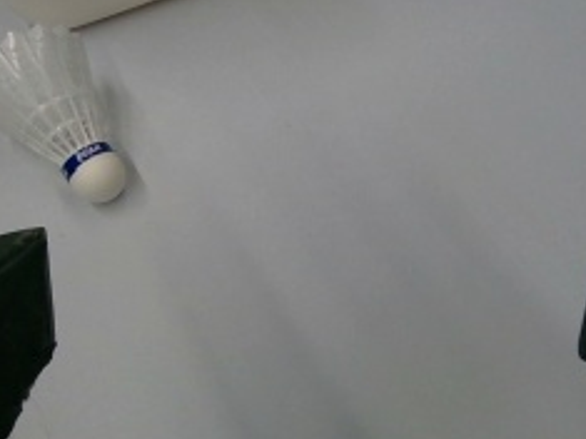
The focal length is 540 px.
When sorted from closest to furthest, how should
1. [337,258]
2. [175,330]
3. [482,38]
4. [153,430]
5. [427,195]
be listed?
[153,430] → [175,330] → [337,258] → [427,195] → [482,38]

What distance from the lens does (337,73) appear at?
0.30 meters

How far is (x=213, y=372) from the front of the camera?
217 millimetres

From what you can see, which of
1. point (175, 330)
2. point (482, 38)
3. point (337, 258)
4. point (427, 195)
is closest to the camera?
point (175, 330)

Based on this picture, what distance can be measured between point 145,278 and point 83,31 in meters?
0.17

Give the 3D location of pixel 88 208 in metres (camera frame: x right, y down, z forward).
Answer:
(-0.098, -0.005, 0.253)

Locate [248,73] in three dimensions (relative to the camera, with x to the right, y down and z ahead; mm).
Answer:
(-26, -82, 302)

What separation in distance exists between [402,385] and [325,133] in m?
0.13

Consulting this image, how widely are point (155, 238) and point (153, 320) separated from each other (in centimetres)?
4.0

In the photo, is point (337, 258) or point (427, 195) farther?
point (427, 195)

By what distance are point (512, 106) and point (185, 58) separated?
0.600 feet

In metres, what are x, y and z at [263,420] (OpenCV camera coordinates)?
(-0.012, 0.077, 0.209)

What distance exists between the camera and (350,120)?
28.7 cm

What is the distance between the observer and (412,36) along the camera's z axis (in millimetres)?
323

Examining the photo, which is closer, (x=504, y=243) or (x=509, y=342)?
(x=509, y=342)

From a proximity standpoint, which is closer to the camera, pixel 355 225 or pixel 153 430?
pixel 153 430

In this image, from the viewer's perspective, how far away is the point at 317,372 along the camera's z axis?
0.22 metres

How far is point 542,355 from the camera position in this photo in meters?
0.23

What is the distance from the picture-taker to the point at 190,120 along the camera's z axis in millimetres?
283

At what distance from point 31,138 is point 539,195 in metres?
0.24

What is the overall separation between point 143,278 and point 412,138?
0.499 feet

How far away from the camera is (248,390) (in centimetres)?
21.4

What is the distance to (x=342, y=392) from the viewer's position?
0.21 metres
